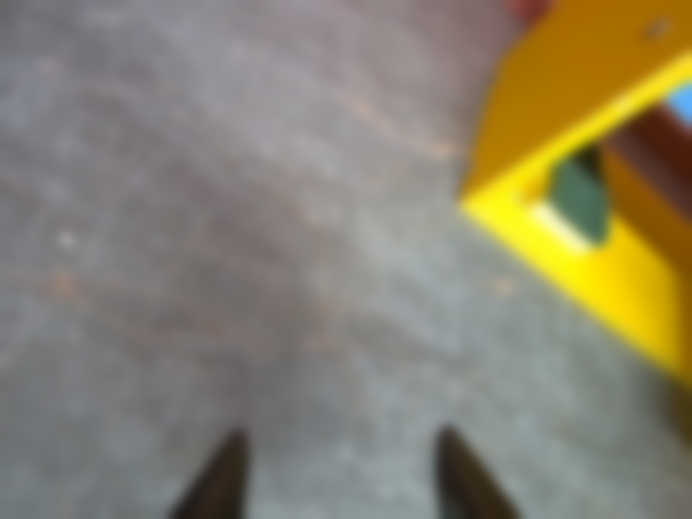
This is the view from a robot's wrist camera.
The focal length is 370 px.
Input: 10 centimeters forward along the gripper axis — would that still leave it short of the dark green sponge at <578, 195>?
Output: yes
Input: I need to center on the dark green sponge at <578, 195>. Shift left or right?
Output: right
